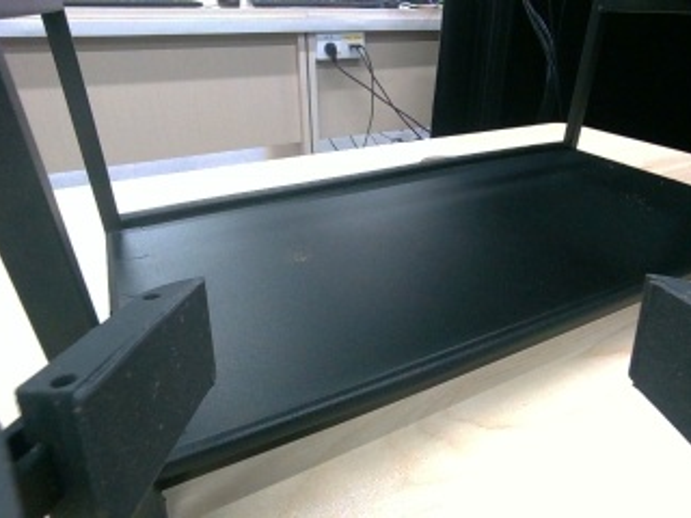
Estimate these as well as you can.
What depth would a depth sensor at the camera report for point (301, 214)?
~265 mm.
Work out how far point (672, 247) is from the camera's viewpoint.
~231 mm.
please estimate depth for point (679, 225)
~252 mm.
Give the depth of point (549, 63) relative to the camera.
~1247 mm.
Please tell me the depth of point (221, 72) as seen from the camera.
~1325 mm.
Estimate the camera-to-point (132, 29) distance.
~1189 mm.
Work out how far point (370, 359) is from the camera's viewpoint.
~161 mm.
